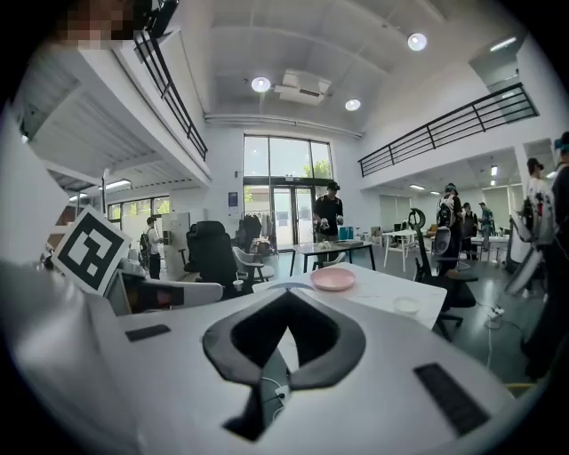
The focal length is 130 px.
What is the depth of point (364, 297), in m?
0.49
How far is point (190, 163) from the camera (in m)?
2.42
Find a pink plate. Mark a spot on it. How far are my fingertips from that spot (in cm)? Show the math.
Where the fingertips would meet: pixel (280, 288), depth ~ 10.7 cm
Pink plate: pixel (334, 279), depth ~ 70.1 cm
Ahead = object depth - fingertip depth = 70.1 - 10.7 = 59.4 cm
Right of the fingertips ~ 26.2 cm
Down from the fingertips ~ 25.1 cm
Total distance = sqrt(ahead**2 + right**2 + down**2) = sqrt(59.4**2 + 26.2**2 + 25.1**2) = 69.6 cm
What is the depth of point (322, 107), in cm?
422.1
